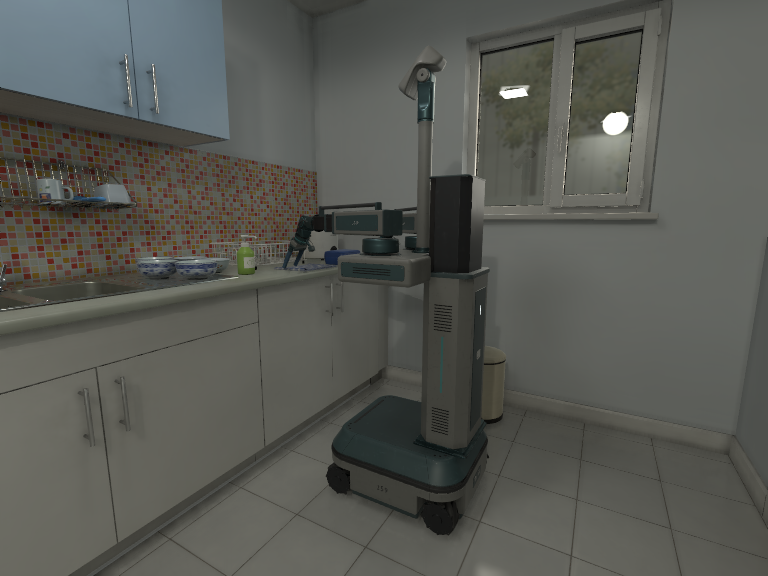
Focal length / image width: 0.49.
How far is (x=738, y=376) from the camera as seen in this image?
1779mm

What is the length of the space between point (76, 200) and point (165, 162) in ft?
1.821

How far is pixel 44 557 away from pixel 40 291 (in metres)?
0.851

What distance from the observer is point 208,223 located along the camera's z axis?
2055mm

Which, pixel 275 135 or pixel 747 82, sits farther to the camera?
pixel 275 135

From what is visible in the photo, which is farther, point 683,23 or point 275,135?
point 275,135

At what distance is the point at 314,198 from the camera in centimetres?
278.4

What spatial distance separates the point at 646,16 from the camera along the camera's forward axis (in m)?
1.809

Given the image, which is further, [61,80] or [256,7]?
[256,7]

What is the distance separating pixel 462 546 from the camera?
1.305 meters

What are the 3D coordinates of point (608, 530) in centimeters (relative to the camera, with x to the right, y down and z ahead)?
(79.9, 86.3, 137.6)

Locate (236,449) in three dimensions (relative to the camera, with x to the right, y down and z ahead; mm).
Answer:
(-597, 654, 1566)

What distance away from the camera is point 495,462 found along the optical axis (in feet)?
5.799

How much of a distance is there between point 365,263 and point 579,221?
1.338m

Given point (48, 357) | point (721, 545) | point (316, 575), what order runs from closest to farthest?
point (48, 357) → point (316, 575) → point (721, 545)

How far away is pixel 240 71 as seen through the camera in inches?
84.96

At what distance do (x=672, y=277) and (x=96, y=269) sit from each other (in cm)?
258.9

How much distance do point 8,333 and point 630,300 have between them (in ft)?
7.738

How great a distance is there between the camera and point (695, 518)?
4.702ft

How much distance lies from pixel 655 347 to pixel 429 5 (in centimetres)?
222.9

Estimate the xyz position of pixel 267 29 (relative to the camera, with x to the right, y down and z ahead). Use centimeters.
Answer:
(-69.2, -153.6, 229.8)

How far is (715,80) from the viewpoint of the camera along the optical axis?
1.677m

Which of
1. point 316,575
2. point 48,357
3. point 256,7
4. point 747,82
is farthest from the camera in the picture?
point 256,7
